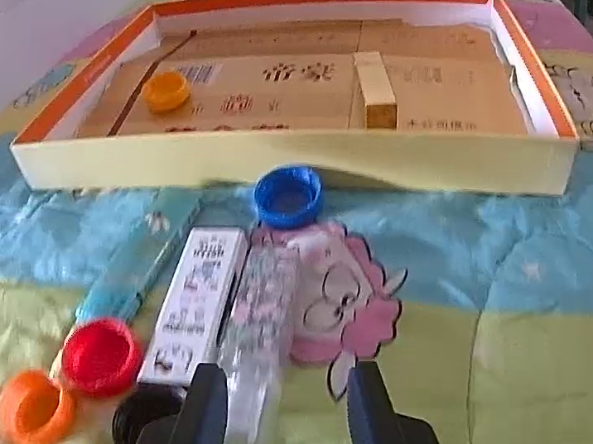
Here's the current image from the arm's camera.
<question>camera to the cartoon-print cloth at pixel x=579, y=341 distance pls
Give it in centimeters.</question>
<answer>Roughly 16.7 centimeters.</answer>
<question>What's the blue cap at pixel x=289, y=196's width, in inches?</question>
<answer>Something like 1.2 inches.</answer>
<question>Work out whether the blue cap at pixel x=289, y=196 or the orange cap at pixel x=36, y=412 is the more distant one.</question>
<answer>I think the blue cap.</answer>
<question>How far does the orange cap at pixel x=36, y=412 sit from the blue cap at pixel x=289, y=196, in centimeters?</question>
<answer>Roughly 14.7 centimeters in a straight line.</answer>
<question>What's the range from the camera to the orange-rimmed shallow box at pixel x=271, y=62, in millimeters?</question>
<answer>Around 336 millimeters.</answer>
